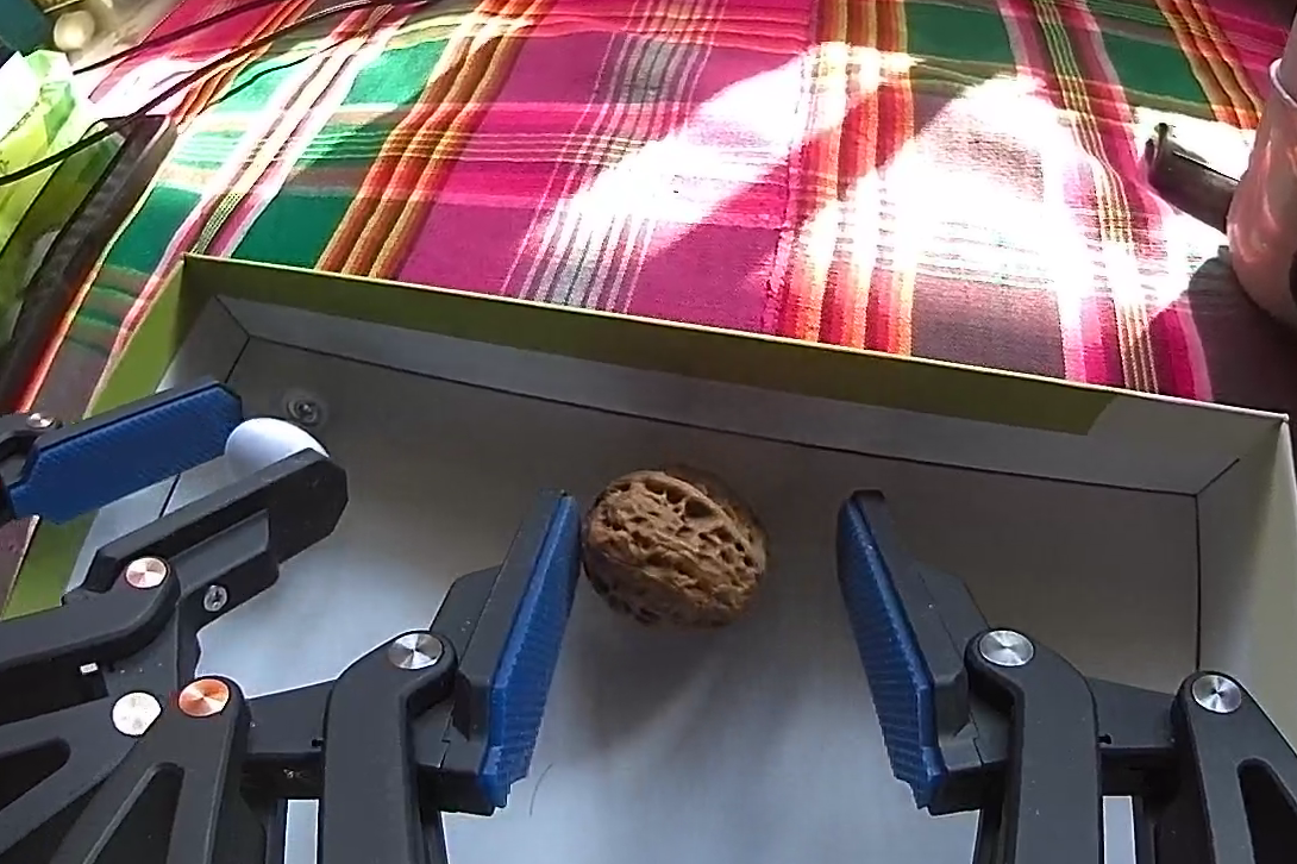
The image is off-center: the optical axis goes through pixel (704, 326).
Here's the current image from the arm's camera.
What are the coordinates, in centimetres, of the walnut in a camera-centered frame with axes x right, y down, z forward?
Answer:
-0.4, 3.4, 11.0
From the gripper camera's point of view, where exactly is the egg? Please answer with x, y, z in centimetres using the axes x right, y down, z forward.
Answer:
-8.7, 2.4, 12.8
